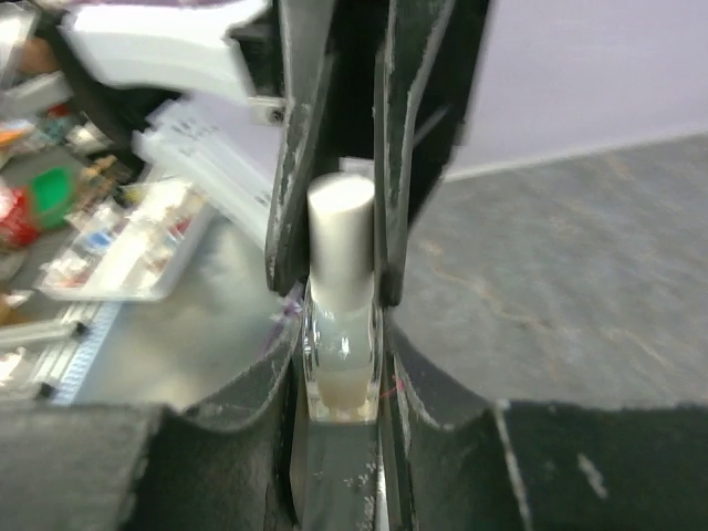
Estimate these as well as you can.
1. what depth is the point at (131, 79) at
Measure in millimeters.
346
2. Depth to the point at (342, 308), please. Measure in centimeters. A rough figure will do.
11
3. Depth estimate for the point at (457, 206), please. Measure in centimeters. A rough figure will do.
65
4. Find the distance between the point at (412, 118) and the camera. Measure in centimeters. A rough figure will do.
9
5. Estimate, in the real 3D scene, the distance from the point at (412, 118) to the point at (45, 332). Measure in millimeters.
825
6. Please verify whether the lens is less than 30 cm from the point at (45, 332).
No.
